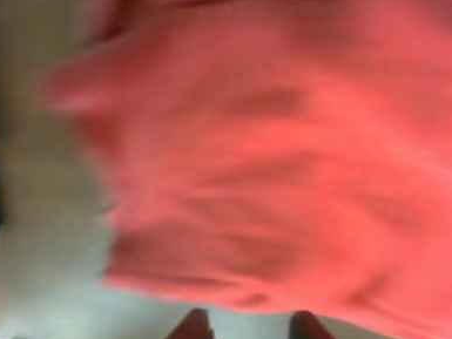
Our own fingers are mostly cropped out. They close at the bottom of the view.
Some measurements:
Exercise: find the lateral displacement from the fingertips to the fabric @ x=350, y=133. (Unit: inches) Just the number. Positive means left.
-2.2
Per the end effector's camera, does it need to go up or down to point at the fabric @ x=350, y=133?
up
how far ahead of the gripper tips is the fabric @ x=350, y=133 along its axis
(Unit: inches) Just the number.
5.2
